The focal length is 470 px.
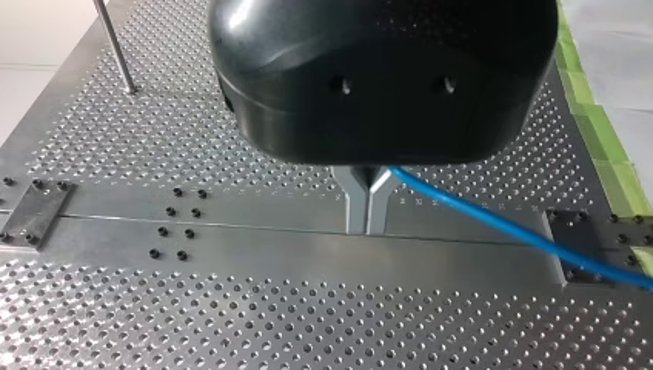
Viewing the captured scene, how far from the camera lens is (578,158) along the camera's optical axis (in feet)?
2.069

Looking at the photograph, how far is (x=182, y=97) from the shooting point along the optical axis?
69.7 centimetres

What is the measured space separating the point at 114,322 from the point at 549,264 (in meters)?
0.463

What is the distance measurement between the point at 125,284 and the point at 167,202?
0.373 feet

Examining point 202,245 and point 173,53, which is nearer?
point 202,245

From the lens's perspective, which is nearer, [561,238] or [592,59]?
[561,238]

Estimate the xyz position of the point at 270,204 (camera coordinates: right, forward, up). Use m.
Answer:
(-0.075, 0.570, -0.006)

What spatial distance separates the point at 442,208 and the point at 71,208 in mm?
444

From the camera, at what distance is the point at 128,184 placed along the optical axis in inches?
23.02

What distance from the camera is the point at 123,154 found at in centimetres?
61.8

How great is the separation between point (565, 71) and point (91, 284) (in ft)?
2.436

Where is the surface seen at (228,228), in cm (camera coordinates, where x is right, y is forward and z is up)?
(-12.0, 54.4, -3.4)

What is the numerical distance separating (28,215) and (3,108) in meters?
1.484

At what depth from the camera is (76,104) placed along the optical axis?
68.3 centimetres

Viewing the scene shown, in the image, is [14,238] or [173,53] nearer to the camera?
[14,238]

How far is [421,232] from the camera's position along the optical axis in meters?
0.546

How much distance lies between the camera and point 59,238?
0.531m

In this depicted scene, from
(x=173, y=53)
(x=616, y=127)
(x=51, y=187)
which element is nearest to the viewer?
(x=51, y=187)

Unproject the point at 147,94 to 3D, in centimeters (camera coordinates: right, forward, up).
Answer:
(-27.6, 70.1, 15.6)

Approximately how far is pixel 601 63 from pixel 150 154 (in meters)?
0.726

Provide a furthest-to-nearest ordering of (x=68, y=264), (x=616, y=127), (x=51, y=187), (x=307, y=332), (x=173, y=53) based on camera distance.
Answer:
(x=173, y=53)
(x=616, y=127)
(x=51, y=187)
(x=68, y=264)
(x=307, y=332)

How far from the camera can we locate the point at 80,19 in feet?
5.477

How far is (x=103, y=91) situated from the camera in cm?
70.2
